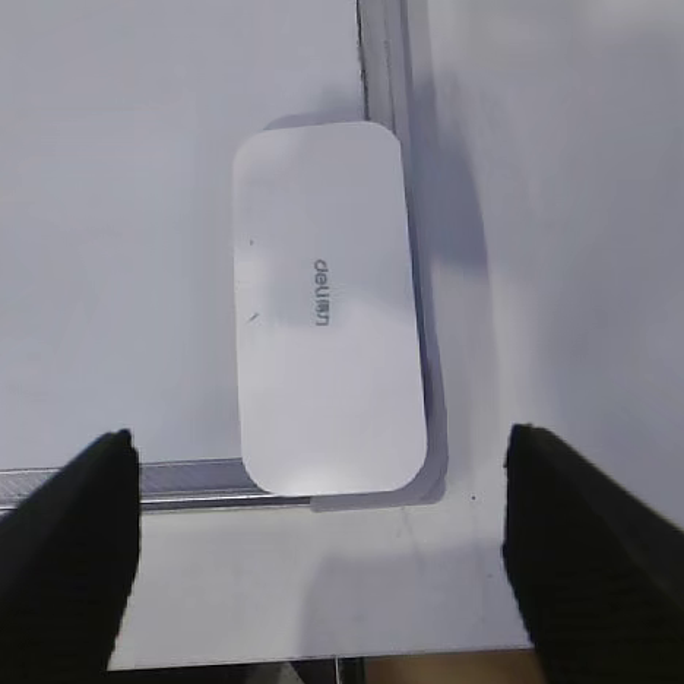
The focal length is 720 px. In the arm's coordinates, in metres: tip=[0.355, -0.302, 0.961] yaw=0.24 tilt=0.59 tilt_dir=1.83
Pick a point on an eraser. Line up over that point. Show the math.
Eraser: at (325, 307)
Where the gripper would land: (316, 457)
Gap right in the picture ≈ 0.003 m
Gap up in the picture ≈ 0.050 m
Picture right, in the arm's axes = (cos(yaw), sin(yaw)) = (cos(0.24), sin(0.24)) = (0.971, 0.238)
Picture up, in the arm's axes = (-sin(yaw), cos(yaw)) = (-0.238, 0.971)
Move = gap right * picture right + gap up * picture up = 0.003 * (0.971, 0.238) + 0.050 * (-0.238, 0.971) = (-0.009, 0.049) m
Target = tip + move = (0.355, -0.302) + (-0.009, 0.049) = (0.346, -0.253) m
Distance to move = sqrt((-0.009)^2 + 0.049^2) = 0.050 m
Lined up before moving (within 0.02 m)? 0.050 >= 0.02, so no
